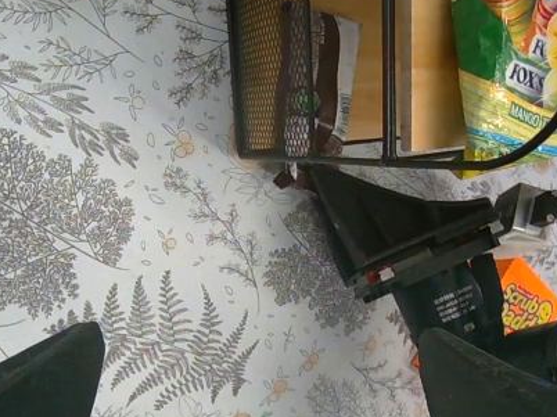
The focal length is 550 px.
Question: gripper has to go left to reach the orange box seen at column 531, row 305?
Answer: no

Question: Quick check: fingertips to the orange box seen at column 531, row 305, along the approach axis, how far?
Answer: 225mm

